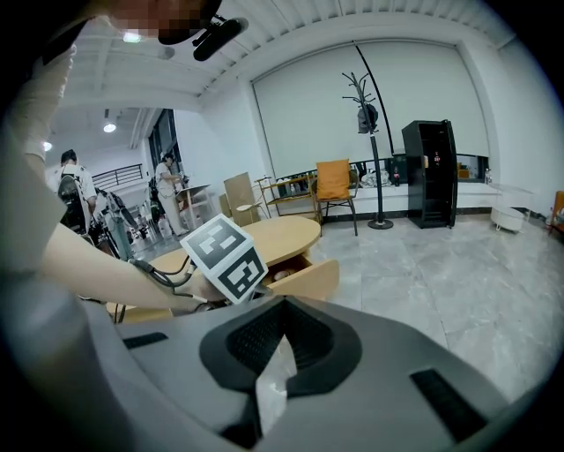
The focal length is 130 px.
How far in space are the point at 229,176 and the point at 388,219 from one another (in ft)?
8.481

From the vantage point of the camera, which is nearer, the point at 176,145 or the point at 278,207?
the point at 278,207

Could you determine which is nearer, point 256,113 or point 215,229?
point 215,229

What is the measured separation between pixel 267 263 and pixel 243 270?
20.7cm

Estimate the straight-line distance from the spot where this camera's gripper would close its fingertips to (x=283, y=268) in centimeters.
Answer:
36.1

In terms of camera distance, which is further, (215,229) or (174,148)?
(174,148)

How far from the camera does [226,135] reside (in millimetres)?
1921

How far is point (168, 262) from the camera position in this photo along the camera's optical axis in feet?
1.679

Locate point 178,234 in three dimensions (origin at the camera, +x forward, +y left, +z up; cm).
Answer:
(211.5, 200.7, -8.6)

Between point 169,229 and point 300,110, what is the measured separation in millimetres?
3575

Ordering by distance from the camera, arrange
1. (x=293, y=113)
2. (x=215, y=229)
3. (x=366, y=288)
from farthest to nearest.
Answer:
(x=293, y=113)
(x=366, y=288)
(x=215, y=229)

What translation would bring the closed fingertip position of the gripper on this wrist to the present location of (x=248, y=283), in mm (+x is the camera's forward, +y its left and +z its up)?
(53, 39, -16)

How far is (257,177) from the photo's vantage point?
2012 mm

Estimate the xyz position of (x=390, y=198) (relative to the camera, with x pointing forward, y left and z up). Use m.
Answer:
(1.347, -1.281, 0.384)

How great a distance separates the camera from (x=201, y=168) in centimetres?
244.8

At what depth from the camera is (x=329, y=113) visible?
4.560 ft

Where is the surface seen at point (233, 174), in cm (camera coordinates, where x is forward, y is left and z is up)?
(217.3, 90.7, 98.1)

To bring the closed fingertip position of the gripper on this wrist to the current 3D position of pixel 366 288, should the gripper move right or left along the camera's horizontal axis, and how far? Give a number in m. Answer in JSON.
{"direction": "right", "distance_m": 0.474}

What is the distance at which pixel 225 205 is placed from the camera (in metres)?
2.510

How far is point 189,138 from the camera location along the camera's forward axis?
7.478ft

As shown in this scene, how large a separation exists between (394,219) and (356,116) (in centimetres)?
140.2

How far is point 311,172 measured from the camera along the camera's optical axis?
6.025ft

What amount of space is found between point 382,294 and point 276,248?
25.69 inches

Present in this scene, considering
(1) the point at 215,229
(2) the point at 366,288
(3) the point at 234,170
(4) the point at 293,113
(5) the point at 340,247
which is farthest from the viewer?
(3) the point at 234,170

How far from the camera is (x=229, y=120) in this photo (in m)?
1.785

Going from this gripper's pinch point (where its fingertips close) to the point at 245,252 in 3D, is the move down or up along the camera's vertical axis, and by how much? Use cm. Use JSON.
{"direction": "up", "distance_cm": 2.8}

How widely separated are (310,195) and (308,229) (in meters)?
1.055
